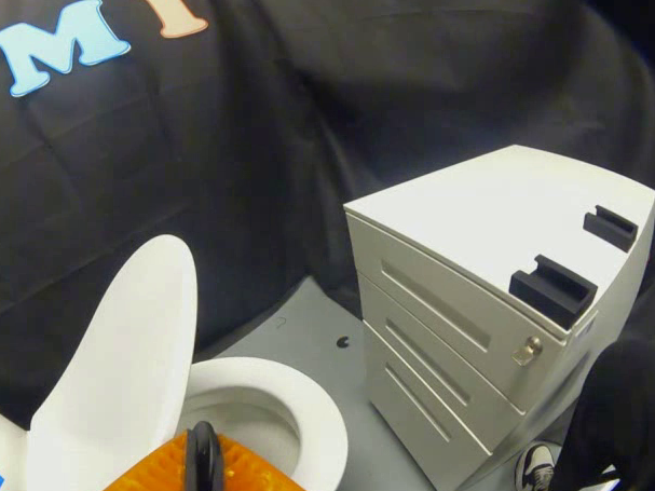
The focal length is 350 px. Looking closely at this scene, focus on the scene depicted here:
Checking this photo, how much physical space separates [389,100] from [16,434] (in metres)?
1.15

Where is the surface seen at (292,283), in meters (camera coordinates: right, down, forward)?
(-0.133, 0.169, 1.379)

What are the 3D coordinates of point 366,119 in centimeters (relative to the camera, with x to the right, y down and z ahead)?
(13.6, -41.2, 96.7)

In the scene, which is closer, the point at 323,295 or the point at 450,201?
the point at 450,201

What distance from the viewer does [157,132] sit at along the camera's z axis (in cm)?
88.6

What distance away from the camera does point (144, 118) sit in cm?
85.1

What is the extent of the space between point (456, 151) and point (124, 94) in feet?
2.98

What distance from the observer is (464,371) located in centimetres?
41.3

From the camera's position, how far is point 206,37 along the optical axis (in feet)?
3.02

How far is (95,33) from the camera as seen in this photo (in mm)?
696

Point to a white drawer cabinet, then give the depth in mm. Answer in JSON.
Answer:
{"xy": [480, 316], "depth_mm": 360}

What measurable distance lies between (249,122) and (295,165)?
23.0cm

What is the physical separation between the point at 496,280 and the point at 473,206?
0.19 meters

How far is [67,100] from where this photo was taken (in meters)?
0.69

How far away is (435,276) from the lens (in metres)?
0.42

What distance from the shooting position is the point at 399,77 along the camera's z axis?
829mm

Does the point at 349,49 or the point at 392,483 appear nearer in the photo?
the point at 392,483

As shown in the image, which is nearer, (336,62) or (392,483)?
(392,483)

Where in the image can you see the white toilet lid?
(124, 372)
